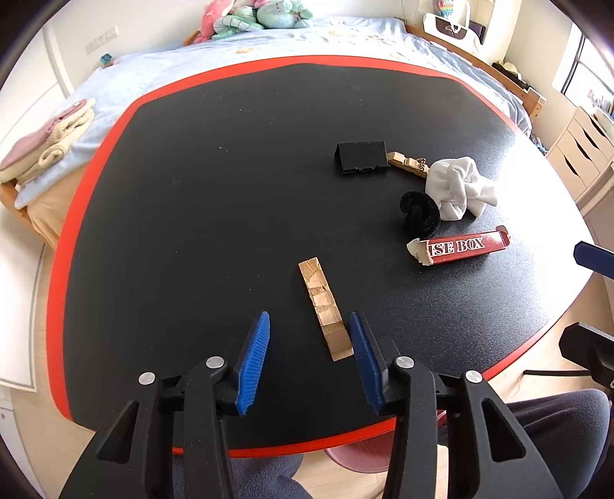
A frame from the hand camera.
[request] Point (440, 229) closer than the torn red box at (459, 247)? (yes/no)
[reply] no
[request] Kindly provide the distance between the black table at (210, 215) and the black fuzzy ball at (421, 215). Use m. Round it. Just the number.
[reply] 0.14
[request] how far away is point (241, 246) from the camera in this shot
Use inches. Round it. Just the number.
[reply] 6
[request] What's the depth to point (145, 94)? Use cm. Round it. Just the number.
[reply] 28
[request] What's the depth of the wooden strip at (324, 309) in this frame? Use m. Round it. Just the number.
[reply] 0.13
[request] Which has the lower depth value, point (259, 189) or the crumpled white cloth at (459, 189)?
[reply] crumpled white cloth at (459, 189)
